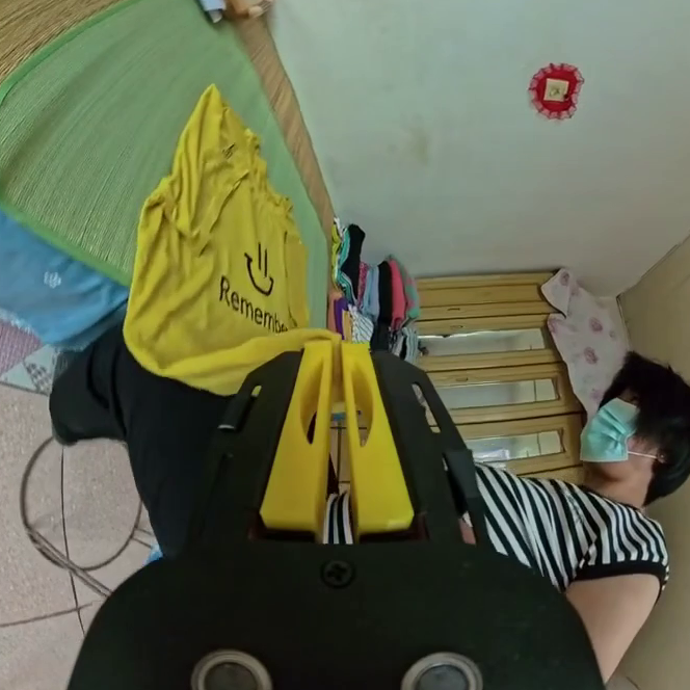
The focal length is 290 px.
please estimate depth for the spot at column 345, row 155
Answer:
Close to 97.4 centimeters.
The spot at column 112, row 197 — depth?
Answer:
20.6 centimeters, roughly.
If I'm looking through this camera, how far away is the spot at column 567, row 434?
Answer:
Its depth is about 134.2 centimeters.
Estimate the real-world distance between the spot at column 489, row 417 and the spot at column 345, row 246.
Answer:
Somewhere around 116.8 centimeters.
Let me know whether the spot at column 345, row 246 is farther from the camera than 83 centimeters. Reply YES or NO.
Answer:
YES
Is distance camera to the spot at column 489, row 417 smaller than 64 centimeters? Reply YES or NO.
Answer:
NO
